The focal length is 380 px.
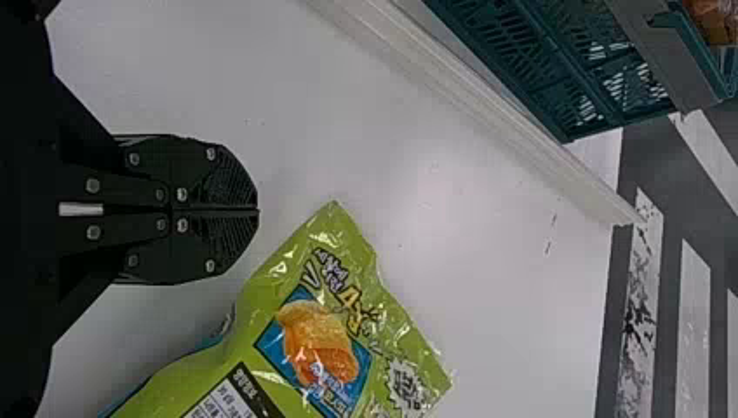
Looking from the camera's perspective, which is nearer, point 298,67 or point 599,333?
point 298,67

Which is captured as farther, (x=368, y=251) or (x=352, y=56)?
(x=352, y=56)

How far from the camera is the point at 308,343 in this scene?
0.197 m

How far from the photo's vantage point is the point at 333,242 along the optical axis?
235mm

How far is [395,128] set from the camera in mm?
323

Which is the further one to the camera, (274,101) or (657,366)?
(657,366)

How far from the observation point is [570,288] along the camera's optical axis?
0.445m

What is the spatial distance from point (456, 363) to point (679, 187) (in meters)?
3.290

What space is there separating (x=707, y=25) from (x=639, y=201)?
247.3 centimetres

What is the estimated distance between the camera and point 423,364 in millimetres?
269

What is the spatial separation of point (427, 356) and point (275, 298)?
0.131m

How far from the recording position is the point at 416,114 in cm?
34.0

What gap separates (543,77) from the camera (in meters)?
0.399

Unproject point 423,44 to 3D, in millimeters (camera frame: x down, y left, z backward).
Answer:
(-135, -40, -311)

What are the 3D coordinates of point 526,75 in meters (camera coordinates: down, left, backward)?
(-0.141, -0.163, -0.404)

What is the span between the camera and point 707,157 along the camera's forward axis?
3.231 m

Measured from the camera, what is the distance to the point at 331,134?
286 mm

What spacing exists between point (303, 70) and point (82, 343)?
0.215m

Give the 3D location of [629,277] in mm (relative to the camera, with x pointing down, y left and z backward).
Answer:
(404, -1457, -2149)

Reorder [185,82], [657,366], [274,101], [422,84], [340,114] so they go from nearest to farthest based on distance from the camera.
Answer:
[185,82] < [274,101] < [340,114] < [422,84] < [657,366]

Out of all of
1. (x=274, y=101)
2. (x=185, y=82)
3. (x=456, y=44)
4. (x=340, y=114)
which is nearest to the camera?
(x=185, y=82)

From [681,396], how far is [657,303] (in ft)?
1.997

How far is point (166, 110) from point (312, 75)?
0.106m
